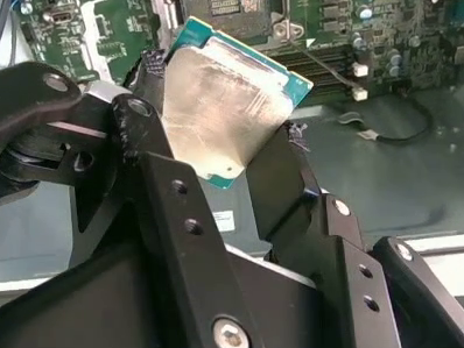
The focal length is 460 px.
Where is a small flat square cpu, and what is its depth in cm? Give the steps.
Pixel: (222, 112)
Opposite edges: (163, 72), (269, 137)
Apparent span = sqrt((269 - 163)^2 + (137 - 72)^2) = 124 px
Real span: about 4.1 cm
Depth = focal length * real span / apparent span = 460 * 4.1 / 124 = 15.2 cm
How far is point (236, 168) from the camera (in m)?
0.160
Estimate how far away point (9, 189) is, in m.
0.097
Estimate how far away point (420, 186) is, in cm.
27.3
